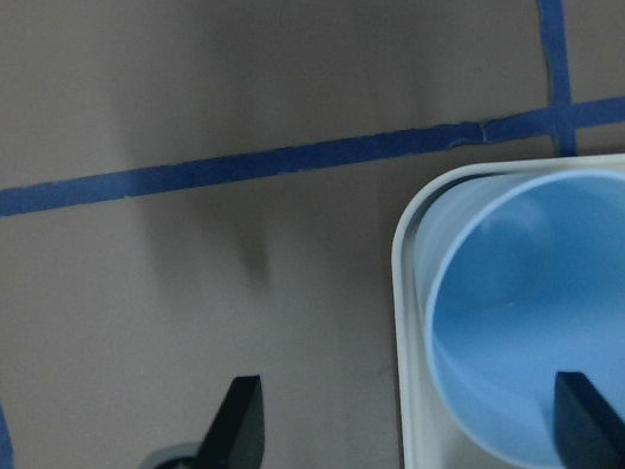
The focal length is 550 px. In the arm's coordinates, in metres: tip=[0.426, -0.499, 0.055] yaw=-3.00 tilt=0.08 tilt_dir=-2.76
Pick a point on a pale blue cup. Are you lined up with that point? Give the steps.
Pale blue cup: pixel (574, 317)
Where the gripper would land: (384, 326)
Error right in the picture ≈ 0.061 m
Error up in the picture ≈ 0.012 m
Picture right, in the arm's axes = (cos(yaw), sin(yaw)) = (cos(-3.00), sin(-3.00)) = (-0.990, -0.141)
Picture up, in the arm's axes = (-sin(yaw), cos(yaw)) = (0.141, -0.990)
Move = error right × picture right + error up × picture up = 0.061 × (-0.990, -0.141) + 0.012 × (0.141, -0.990) = (-0.059, -0.020) m
Target = tip + move = (0.426, -0.499) + (-0.059, -0.020) = (0.367, -0.519) m
Distance to move = √((-0.059)² + (-0.020)²) = 0.062 m
Lined up (within 0.02 m)? 0.062 ≥ 0.02, so no
